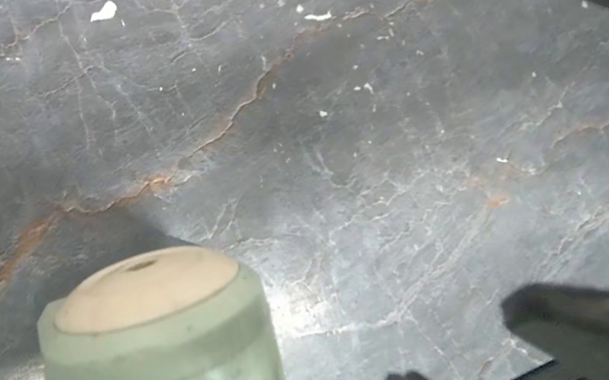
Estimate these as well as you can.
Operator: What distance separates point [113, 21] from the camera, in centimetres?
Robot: Around 17.5 cm
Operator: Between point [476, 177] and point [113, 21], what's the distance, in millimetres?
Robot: Around 188 mm
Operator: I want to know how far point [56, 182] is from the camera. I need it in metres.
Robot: Around 0.164 m
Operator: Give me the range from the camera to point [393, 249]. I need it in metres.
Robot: Around 0.248 m
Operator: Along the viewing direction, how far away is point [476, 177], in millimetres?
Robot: Around 275 mm
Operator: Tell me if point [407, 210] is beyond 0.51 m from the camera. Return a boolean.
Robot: False
